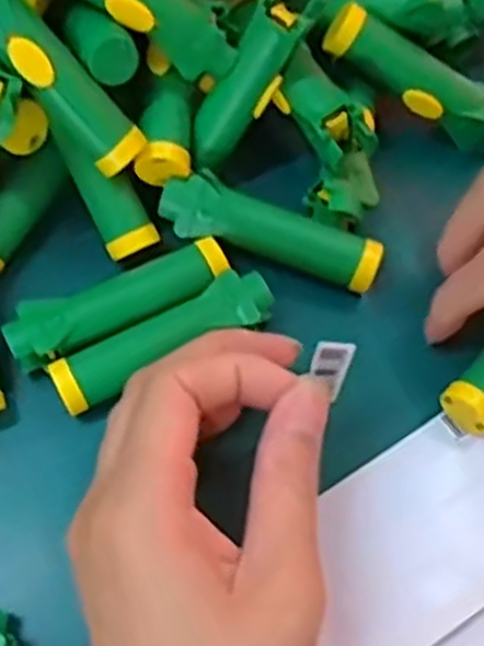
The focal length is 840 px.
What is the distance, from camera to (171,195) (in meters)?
0.304

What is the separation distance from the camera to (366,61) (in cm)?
32.3

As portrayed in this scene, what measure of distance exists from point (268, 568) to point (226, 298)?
0.107 metres

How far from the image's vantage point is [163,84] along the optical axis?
1.008 ft

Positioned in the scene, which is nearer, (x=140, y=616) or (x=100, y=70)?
(x=140, y=616)

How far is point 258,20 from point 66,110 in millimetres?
71

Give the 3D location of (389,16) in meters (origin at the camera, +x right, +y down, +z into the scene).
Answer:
(0.055, -0.112, 0.321)

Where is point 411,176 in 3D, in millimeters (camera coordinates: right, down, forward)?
(70, -60, 356)

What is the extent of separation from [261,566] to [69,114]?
6.28 inches

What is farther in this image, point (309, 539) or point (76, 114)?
point (76, 114)

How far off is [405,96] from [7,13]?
147 millimetres

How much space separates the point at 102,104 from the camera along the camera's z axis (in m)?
0.287

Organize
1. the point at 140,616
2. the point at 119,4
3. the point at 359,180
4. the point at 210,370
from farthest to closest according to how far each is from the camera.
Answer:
the point at 359,180 → the point at 119,4 → the point at 210,370 → the point at 140,616

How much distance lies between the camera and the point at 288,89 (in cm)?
31.0

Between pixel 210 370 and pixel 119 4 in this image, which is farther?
pixel 119 4

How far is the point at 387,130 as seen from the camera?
34.9cm

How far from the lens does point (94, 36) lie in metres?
0.282

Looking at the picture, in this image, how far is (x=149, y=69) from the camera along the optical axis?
30.9 cm

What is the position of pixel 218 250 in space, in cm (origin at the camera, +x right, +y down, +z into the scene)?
(-0.8, -2.6, 30.2)

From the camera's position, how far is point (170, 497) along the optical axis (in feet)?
0.730

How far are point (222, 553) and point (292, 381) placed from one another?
5.7cm

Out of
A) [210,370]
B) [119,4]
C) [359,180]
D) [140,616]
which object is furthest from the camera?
[359,180]

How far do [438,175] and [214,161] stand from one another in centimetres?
10.1
